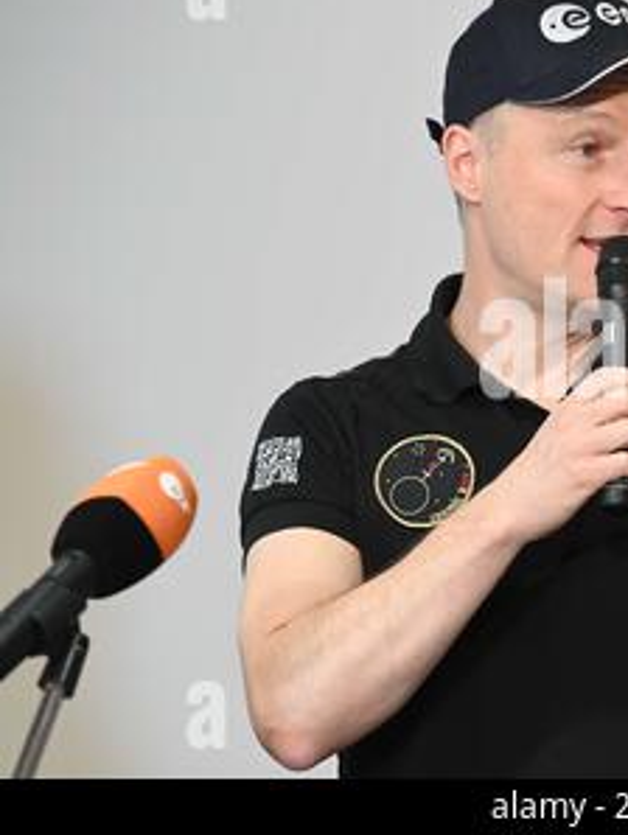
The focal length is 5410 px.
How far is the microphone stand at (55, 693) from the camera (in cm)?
354.2
